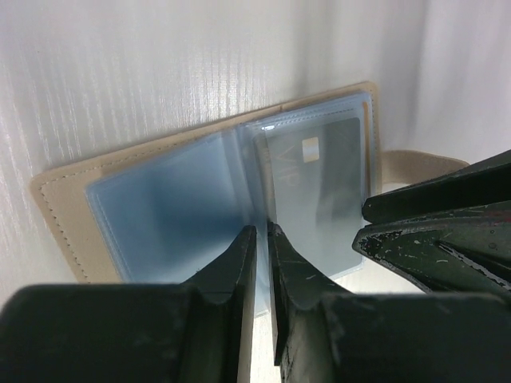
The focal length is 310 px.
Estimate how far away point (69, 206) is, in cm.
11.5
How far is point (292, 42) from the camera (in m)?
0.137
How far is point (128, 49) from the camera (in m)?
0.109
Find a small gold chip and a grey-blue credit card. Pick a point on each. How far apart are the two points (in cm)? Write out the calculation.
Small gold chip: pixel (310, 148), depth: about 14.9 cm
Grey-blue credit card: pixel (319, 207), depth: about 16.1 cm
Difference in the image plane: about 2.9 cm
Depth difference = 16.1 - 14.9 = 1.2 cm
Distance = sqrt(difference in the image plane^2 + depth difference^2) = sqrt(2.9^2 + 1.2^2) = 3.1 cm
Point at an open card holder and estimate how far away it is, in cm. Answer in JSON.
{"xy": [68, 207], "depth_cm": 11.4}
